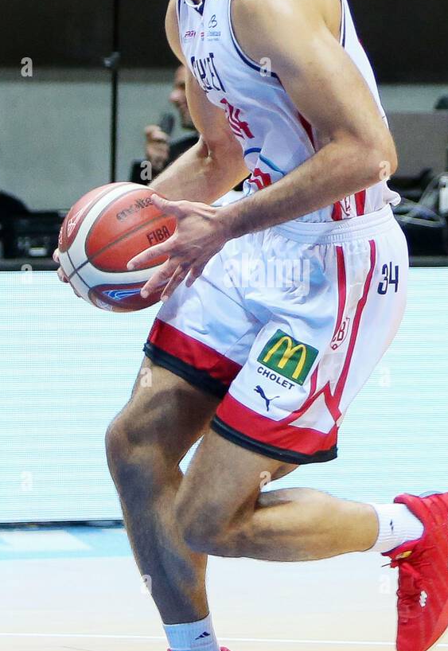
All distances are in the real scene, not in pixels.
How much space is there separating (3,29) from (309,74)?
1707cm

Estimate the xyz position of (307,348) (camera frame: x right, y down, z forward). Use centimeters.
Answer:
(17, 5, 665)

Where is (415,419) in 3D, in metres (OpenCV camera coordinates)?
(0.80, 0.39, 13.70)

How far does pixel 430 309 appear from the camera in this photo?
13.8 m

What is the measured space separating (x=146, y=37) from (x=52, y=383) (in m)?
10.5

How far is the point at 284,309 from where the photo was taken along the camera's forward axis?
6.69 meters

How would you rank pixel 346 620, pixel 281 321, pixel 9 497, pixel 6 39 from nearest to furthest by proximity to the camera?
pixel 281 321 < pixel 346 620 < pixel 9 497 < pixel 6 39

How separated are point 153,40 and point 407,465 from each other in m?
10.4

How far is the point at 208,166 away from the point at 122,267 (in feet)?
1.98

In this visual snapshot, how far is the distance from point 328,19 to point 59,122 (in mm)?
16986

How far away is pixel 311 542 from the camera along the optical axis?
672 cm

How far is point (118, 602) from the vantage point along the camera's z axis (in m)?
10.6

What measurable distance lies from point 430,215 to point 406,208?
1.11ft

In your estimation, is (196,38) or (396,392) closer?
(196,38)

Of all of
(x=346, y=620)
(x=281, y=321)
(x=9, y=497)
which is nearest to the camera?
(x=281, y=321)

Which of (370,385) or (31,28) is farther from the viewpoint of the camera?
(31,28)

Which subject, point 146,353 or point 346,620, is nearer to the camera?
point 146,353

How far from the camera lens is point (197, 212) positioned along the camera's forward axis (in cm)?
637

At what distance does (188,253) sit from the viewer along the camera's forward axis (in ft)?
21.0

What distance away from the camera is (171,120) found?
17.4 m

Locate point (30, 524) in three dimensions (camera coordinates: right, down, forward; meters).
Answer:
(-0.79, 0.81, 13.38)

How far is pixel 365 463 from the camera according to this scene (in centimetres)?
1359

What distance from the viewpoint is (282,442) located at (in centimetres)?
659
